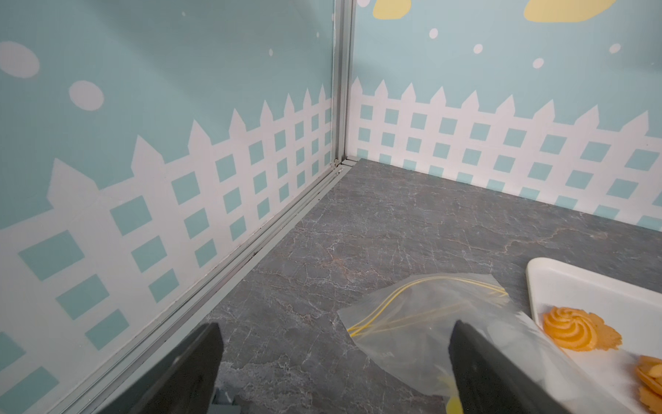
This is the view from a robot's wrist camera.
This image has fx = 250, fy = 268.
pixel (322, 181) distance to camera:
52 cm
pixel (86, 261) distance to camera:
22 cm
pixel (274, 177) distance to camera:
44 cm
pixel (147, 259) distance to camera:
27 cm
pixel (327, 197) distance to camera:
44 cm
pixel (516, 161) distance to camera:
47 cm
